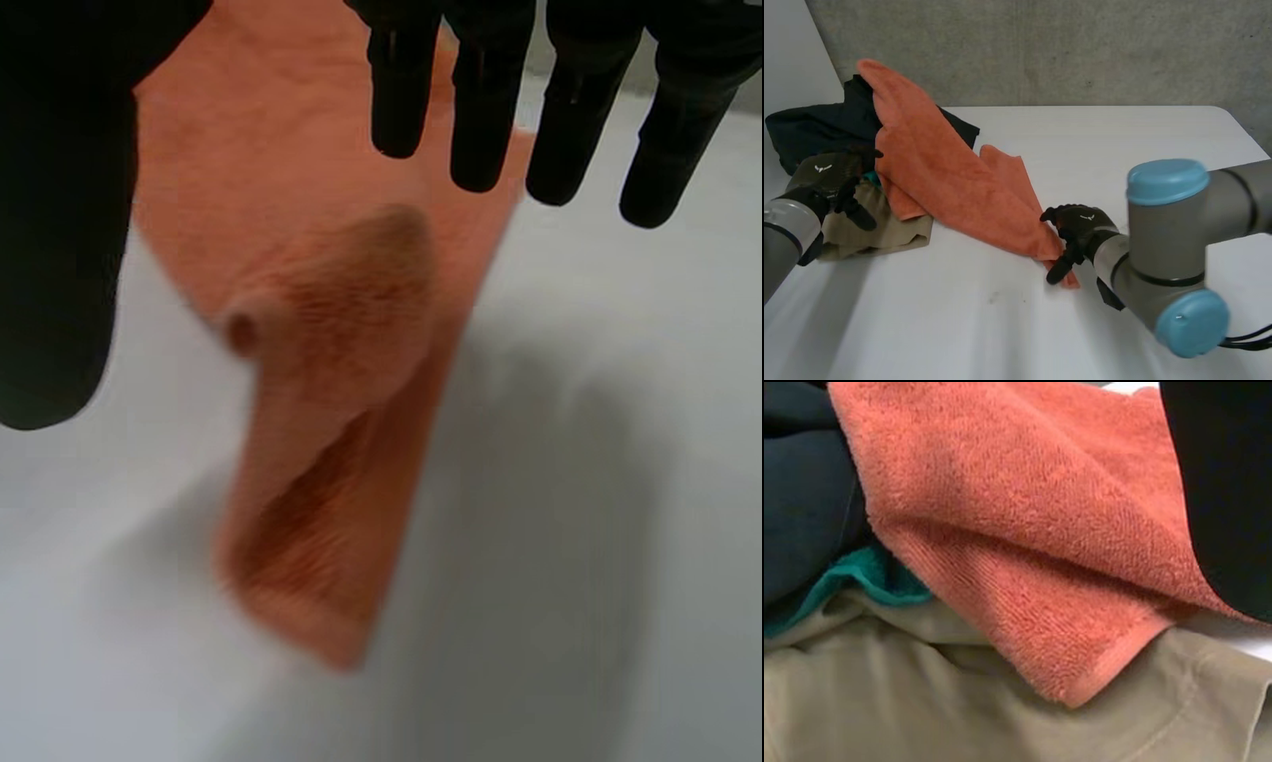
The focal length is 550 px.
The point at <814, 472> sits 23.2cm from the camera.
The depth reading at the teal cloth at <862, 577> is 23.9cm.
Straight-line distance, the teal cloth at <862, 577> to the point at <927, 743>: 7.5cm.
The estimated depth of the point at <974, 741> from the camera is 22.8cm.
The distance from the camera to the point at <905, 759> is 21.9cm.
